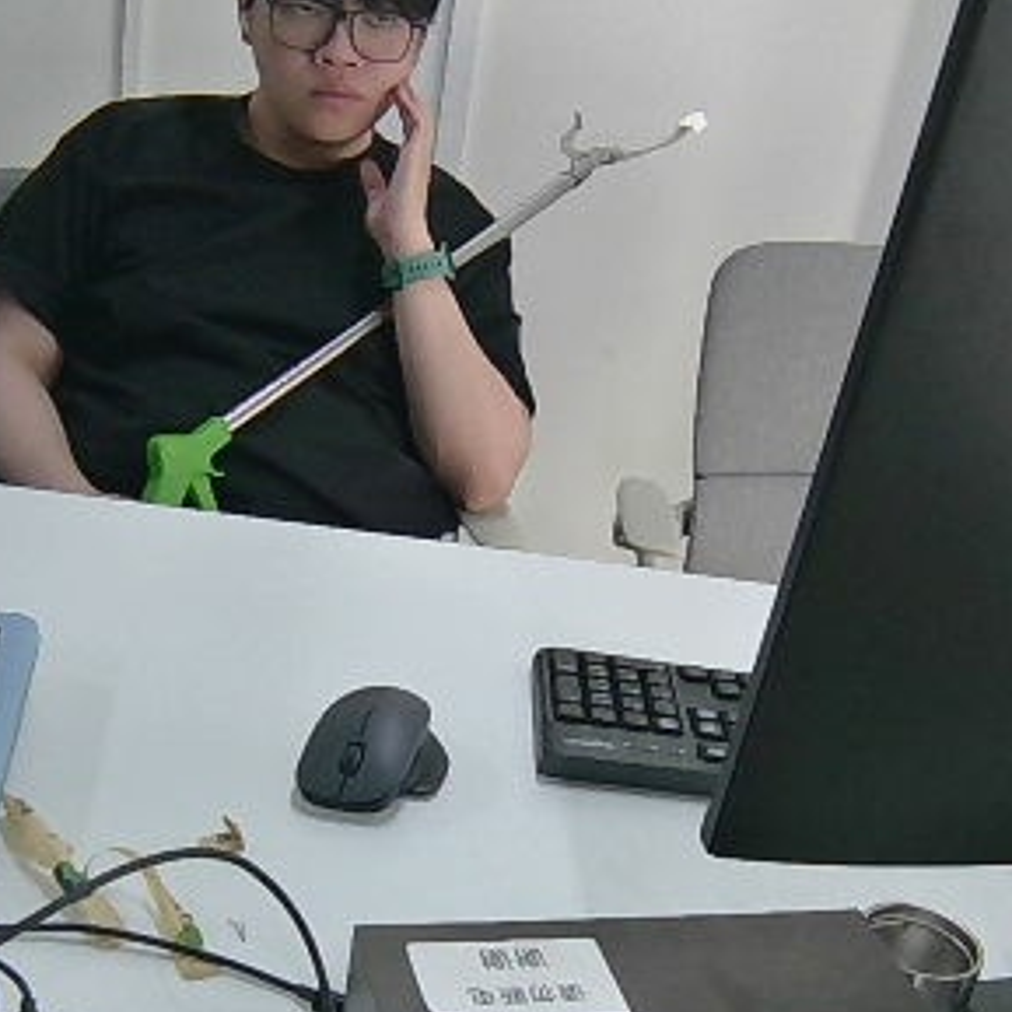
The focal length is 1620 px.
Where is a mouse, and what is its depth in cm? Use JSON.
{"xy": [376, 751], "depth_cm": 84.1}
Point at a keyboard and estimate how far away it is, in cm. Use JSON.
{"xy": [625, 719], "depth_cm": 93.6}
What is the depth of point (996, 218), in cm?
47.9
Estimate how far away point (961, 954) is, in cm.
72.3
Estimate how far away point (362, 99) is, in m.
1.450
